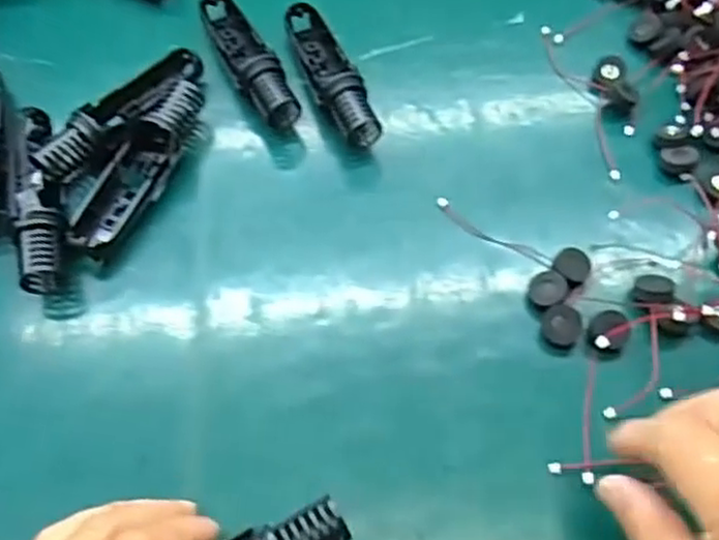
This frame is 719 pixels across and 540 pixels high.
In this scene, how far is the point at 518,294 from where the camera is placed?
400 mm

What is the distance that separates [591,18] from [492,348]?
10.37 inches

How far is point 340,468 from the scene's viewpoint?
359mm

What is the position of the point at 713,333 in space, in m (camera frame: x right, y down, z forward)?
(0.190, 0.034, 0.387)

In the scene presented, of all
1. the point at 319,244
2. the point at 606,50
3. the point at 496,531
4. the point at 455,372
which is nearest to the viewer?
the point at 496,531

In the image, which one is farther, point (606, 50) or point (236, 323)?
point (606, 50)

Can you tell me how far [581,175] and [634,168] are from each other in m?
0.03

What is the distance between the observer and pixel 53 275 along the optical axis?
38.7 cm

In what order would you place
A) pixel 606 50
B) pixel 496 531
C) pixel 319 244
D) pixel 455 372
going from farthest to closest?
pixel 606 50 > pixel 319 244 > pixel 455 372 > pixel 496 531

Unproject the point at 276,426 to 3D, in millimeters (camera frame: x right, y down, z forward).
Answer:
(-42, 80, 367)

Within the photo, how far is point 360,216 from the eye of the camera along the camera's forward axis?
0.43 meters

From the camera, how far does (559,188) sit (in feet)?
1.42

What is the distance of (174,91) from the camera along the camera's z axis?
43.1cm

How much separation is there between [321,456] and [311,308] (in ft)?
0.26

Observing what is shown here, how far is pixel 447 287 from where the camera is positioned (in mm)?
403

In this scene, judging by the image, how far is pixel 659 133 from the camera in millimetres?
446

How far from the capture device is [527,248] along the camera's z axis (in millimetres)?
416

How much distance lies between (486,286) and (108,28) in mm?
319

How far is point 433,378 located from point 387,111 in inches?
7.12

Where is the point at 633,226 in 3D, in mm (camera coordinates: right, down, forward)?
(161, -26, 421)

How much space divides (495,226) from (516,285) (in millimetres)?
41

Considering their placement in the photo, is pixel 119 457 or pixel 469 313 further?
pixel 469 313

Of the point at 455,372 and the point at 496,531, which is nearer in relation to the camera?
the point at 496,531
